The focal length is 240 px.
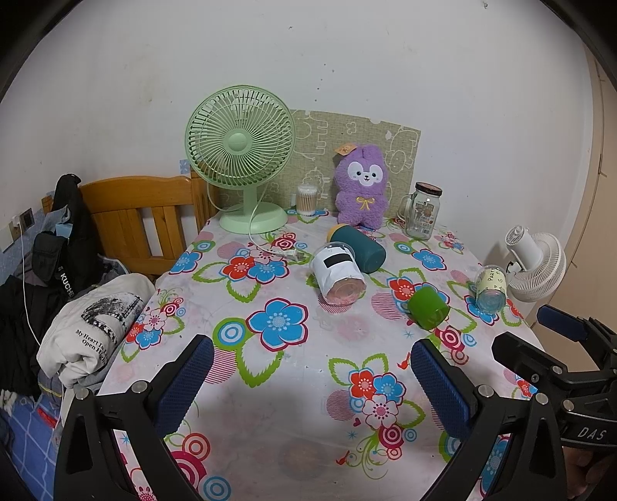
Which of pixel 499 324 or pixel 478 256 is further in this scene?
pixel 478 256

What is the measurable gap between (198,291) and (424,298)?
0.352 meters

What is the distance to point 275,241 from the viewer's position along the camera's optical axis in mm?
508

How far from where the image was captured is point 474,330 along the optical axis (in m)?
0.319

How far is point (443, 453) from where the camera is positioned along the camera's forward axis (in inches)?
6.55

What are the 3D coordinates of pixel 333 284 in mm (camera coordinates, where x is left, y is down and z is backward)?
(-31, 20, -318)

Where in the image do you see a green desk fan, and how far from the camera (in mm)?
(241, 154), 390 mm

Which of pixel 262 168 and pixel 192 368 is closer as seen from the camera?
pixel 192 368

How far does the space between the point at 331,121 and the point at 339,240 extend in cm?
35.2

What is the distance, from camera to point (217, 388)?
228 millimetres

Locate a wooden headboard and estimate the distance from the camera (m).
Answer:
(142,212), 0.639 m

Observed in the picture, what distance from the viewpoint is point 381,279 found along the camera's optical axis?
0.422 m

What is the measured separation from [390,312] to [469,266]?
1.021 feet

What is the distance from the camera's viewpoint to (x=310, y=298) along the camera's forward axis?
367 mm

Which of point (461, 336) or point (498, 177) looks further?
point (498, 177)

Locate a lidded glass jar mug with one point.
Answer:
[422,210]

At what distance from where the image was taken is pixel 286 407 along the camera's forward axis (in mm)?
219

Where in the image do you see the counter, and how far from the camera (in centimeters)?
(239, 416), 20.4 centimeters

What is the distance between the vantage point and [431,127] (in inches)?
21.01

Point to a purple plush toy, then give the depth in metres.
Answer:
(362, 185), 0.549 metres

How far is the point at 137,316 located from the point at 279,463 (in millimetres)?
473

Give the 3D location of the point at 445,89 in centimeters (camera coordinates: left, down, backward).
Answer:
(-39.1, -52.3, -45.7)
